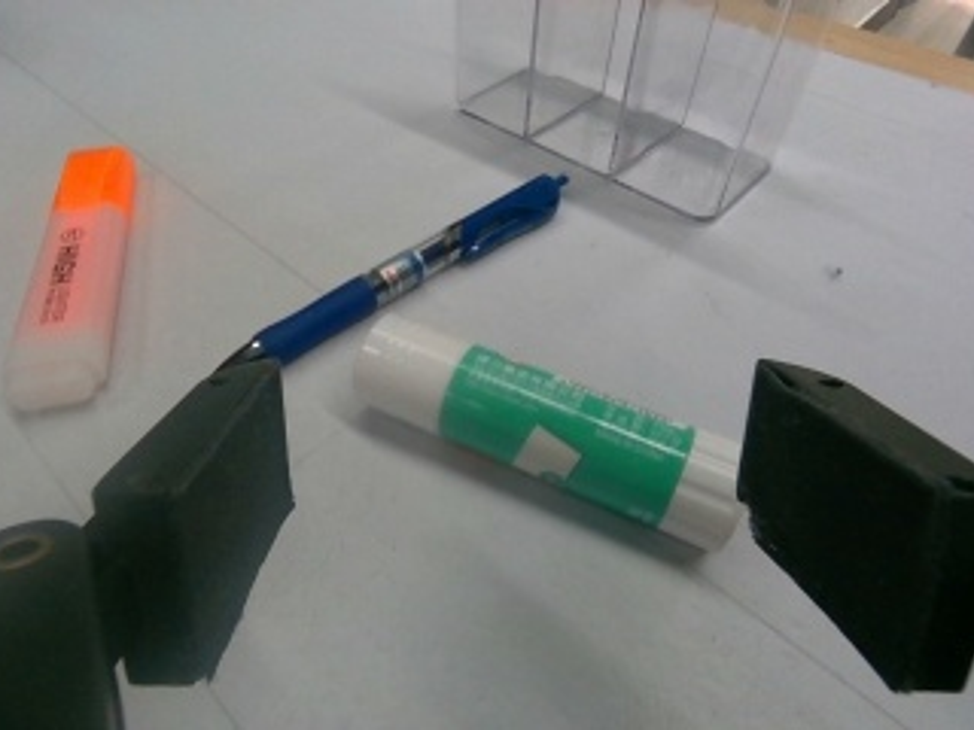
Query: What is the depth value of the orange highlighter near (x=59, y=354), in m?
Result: 0.180 m
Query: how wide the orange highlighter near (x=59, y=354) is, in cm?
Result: 2.6 cm
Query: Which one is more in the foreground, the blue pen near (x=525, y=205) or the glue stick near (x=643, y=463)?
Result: the glue stick
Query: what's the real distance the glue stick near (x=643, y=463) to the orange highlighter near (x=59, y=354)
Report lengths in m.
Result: 0.156 m
